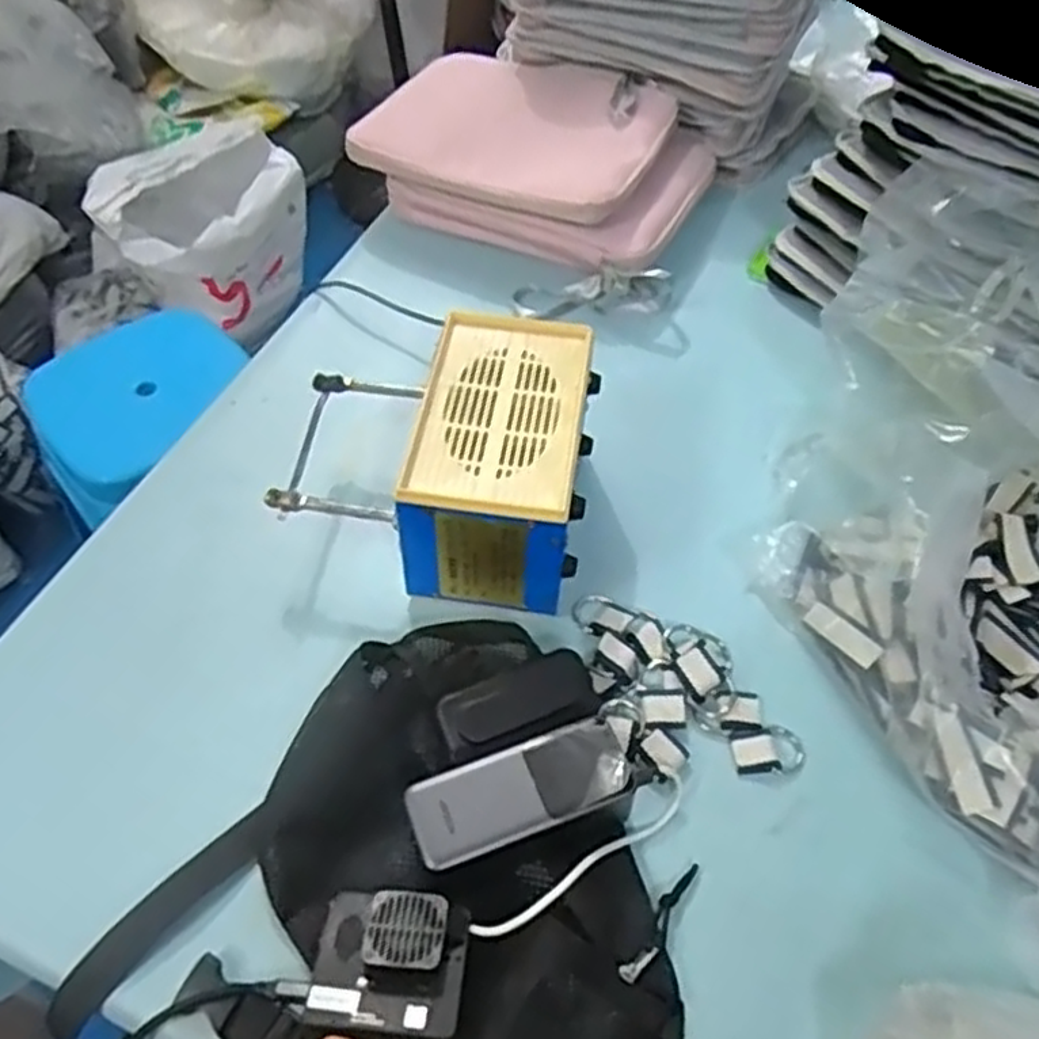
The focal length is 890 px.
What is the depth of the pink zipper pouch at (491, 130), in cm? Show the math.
Edge pixels: (381, 103), (649, 169)
Actual size ≈ 27.8 cm
Size in pixels = √((649 - 381)² + (169 - 103)²) = 276 px
Depth = focal length · actual size / size in pixels = 890 · 27.8 / 276 = 89.6 cm
